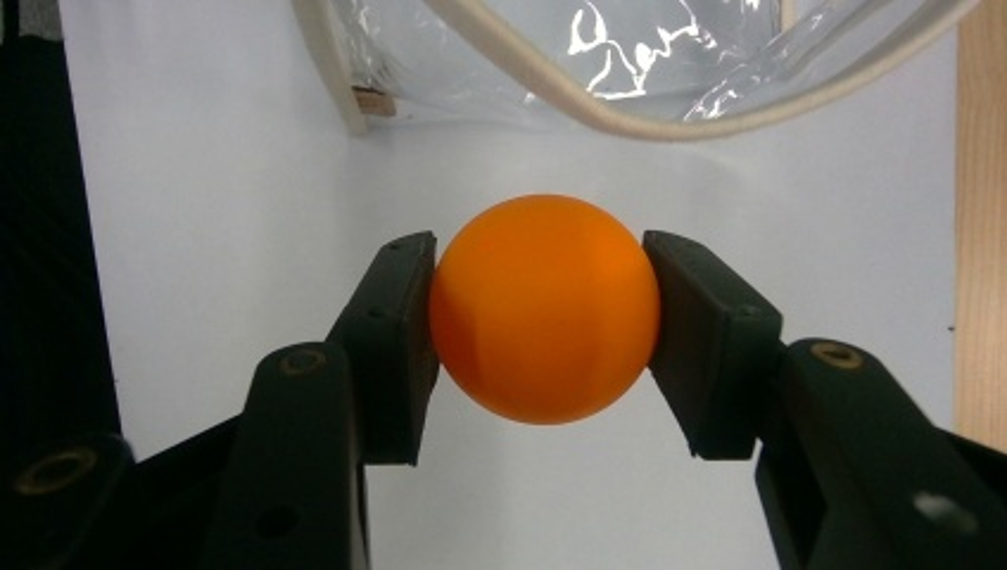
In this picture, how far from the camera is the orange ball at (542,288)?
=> 8.5 cm
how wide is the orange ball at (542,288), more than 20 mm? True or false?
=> true
